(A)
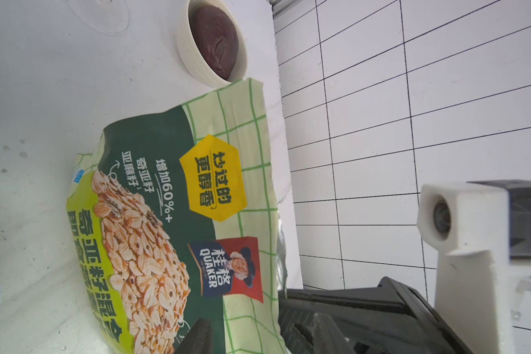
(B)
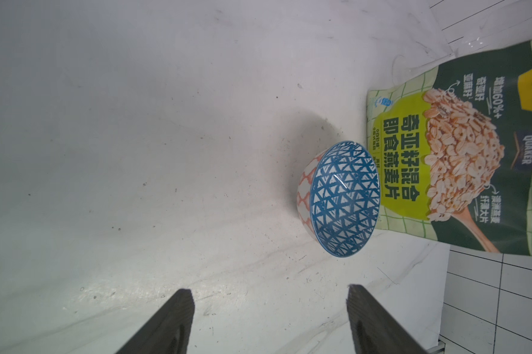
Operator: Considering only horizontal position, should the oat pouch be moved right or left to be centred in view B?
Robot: Left.
